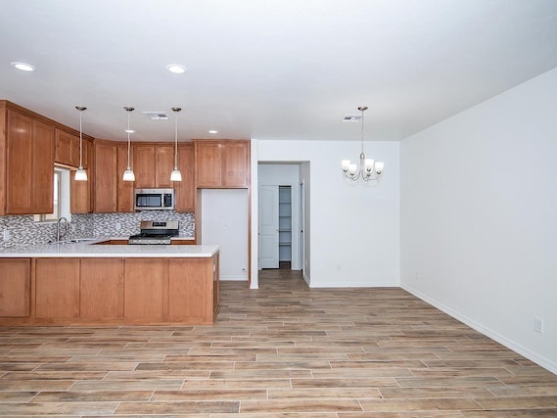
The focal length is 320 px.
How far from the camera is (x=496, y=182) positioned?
12.2 feet

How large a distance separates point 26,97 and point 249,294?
4.09 meters

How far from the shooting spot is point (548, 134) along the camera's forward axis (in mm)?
3086

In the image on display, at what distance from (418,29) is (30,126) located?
4.59m

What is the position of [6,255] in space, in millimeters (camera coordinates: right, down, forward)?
(-3215, 554, 3703)

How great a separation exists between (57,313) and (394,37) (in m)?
4.65

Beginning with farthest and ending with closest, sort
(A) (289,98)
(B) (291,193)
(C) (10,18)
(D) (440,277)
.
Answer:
(B) (291,193) → (D) (440,277) → (A) (289,98) → (C) (10,18)

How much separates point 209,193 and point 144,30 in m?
4.37

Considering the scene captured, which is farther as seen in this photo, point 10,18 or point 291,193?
point 291,193

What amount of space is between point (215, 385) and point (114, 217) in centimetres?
466

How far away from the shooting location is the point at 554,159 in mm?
3030

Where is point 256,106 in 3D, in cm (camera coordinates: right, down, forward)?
(-27, -125, 391)

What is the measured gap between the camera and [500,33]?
7.71ft

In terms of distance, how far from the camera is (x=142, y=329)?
388 cm

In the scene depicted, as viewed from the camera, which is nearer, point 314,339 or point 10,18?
point 10,18

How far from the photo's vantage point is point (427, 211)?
17.0ft

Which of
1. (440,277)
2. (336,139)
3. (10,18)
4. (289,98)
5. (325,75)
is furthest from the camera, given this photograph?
(336,139)

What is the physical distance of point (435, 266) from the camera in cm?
498

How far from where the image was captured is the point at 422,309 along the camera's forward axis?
15.6ft

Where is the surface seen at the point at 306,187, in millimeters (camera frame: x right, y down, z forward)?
(561, -432, 6505)

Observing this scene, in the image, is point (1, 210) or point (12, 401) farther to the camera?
point (1, 210)

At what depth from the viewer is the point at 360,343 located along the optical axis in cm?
357

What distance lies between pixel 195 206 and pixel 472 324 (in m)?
4.56
